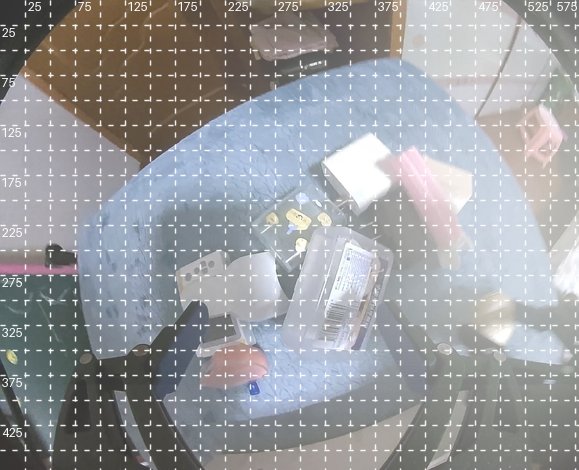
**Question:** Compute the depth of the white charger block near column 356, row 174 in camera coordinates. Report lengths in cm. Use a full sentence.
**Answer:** The white charger block near column 356, row 174 is at a depth of 17 centimetres.

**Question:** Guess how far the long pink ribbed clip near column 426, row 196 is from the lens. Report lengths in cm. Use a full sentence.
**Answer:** The distance between the lens and the long pink ribbed clip near column 426, row 196 is 14 centimetres.

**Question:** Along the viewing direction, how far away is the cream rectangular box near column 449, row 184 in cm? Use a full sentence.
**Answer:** The cream rectangular box near column 449, row 184 sits 15 centimetres from the camera.

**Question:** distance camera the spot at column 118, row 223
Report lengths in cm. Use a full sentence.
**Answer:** From the lens, the spot at column 118, row 223 is about 26 centimetres away.

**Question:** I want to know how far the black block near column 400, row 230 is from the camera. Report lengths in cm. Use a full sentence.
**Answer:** The photo places the black block near column 400, row 230 at a depth of 16 centimetres.

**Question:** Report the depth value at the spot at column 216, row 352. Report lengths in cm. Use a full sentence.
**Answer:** Relative to the camera, the spot at column 216, row 352 sits at a depth of 16 centimetres.

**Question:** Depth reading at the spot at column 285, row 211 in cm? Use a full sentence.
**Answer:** Relative to the camera, the spot at column 285, row 211 sits at a depth of 17 centimetres.

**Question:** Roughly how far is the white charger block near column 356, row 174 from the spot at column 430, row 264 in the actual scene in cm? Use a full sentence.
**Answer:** The actual distance between the white charger block near column 356, row 174 and the spot at column 430, row 264 is close to 10 centimetres.

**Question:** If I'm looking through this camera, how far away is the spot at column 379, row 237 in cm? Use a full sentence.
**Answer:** Judging by eye, the spot at column 379, row 237 is 17 centimetres from the camera.

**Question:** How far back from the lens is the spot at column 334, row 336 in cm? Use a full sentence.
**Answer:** The scene depth at the spot at column 334, row 336 is 13 centimetres.

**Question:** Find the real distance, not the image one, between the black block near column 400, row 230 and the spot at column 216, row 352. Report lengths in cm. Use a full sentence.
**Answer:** The spot at column 216, row 352 lies at a distance from the black block near column 400, row 230 of about 17 centimetres.

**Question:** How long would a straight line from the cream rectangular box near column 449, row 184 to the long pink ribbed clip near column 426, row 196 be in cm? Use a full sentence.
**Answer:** The cream rectangular box near column 449, row 184 and the long pink ribbed clip near column 426, row 196 sit about 4 centimetres from each other.

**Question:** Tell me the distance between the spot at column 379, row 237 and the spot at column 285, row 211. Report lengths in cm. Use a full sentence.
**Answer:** A string stretched from the spot at column 379, row 237 to the spot at column 285, row 211 would measure 8 centimetres.

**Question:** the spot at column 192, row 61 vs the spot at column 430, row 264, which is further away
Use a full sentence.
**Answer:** Between the spot at column 192, row 61 and the spot at column 430, row 264, the greater distance from the camera belongs to the spot at column 192, row 61.

